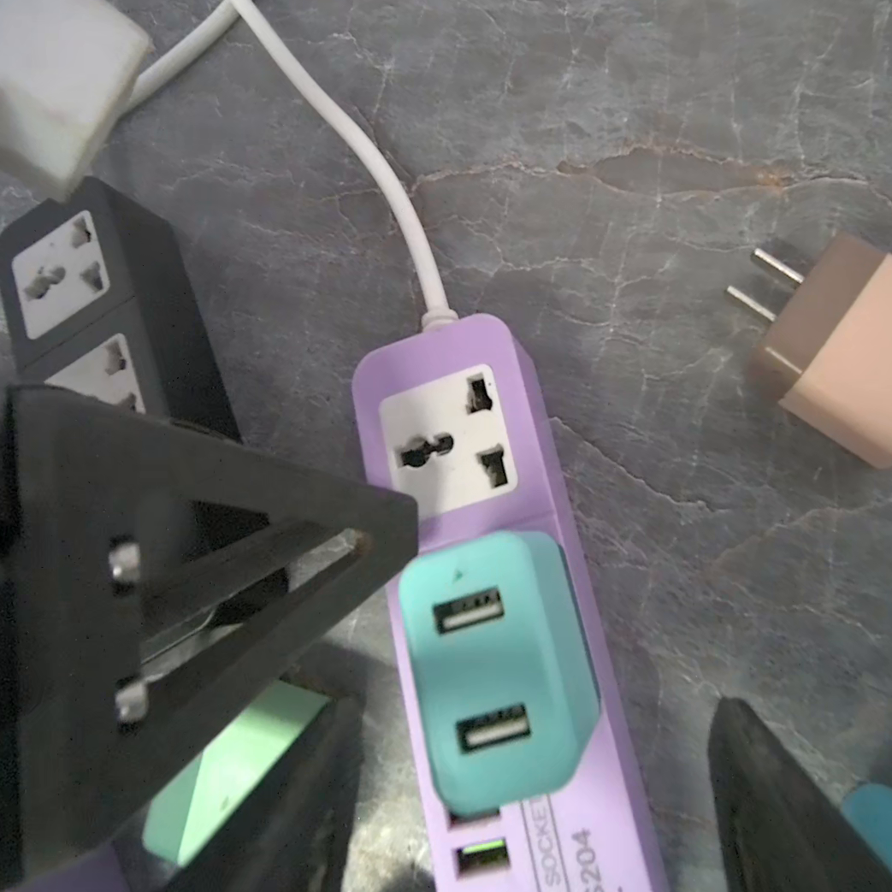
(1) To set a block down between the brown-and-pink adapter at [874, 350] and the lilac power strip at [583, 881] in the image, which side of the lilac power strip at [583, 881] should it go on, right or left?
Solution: right
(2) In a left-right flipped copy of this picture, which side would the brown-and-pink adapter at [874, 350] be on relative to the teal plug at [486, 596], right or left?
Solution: left
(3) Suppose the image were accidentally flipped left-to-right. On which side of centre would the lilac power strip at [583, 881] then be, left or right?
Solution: left
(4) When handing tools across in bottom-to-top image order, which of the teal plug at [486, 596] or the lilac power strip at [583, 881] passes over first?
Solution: the lilac power strip
